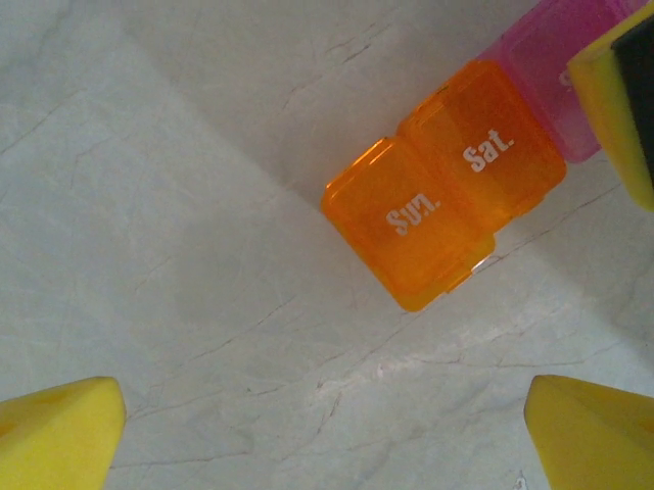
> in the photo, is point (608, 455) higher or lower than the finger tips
lower
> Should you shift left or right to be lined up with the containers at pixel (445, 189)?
right
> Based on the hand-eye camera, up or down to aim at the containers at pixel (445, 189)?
up
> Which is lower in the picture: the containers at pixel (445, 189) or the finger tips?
the finger tips
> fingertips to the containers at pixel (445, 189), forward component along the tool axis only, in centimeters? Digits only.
3.2
